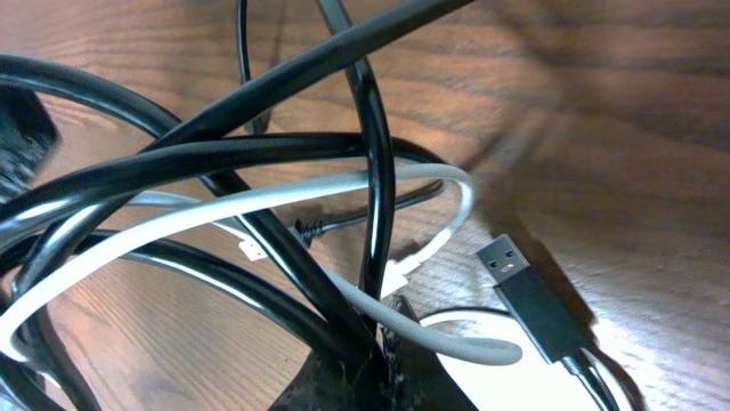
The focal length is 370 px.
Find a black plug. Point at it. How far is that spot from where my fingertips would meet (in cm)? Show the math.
Where the fingertips would meet: at (360, 339), depth: about 9.5 cm
Black plug: at (556, 332), depth: about 11.3 cm
Forward = object depth - fingertip depth = 11.3 - 9.5 = 1.8 cm
Right of the fingertips: about 6.0 cm
Down from the fingertips: about 0.5 cm
Straight-line distance = sqrt(forward^2 + right^2 + down^2) = sqrt(1.8^2 + 6.0^2 + 0.5^2) = 6.3 cm
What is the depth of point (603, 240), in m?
0.109
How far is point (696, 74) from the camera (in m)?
0.095
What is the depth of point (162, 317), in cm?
27.8
